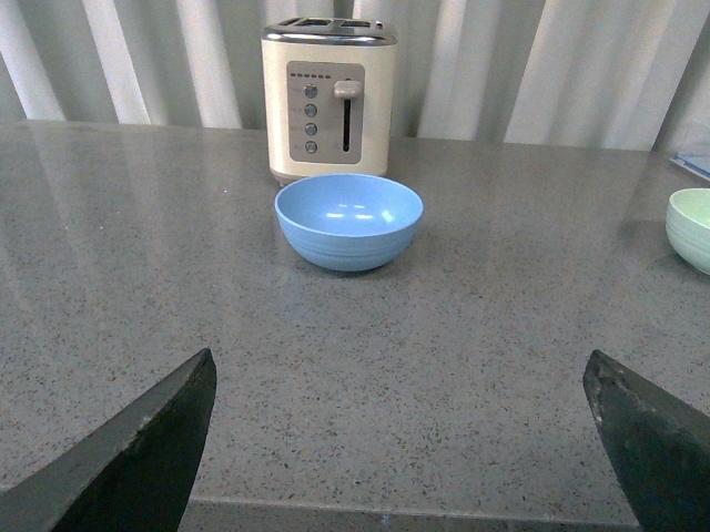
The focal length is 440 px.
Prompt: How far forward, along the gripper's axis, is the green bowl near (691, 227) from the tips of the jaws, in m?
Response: ~0.287 m

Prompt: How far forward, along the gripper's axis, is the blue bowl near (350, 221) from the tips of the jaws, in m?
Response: ~0.348 m

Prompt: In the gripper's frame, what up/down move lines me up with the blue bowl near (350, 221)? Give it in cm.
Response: 11.5 cm down

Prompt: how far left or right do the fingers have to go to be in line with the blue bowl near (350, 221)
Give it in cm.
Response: 1.3 cm left

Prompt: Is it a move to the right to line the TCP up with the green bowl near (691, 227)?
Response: yes

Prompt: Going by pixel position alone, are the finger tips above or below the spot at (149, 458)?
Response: above

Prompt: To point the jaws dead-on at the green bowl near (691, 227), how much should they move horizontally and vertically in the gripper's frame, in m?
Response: 0.297 m right, 0.094 m down

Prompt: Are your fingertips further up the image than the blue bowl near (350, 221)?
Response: no

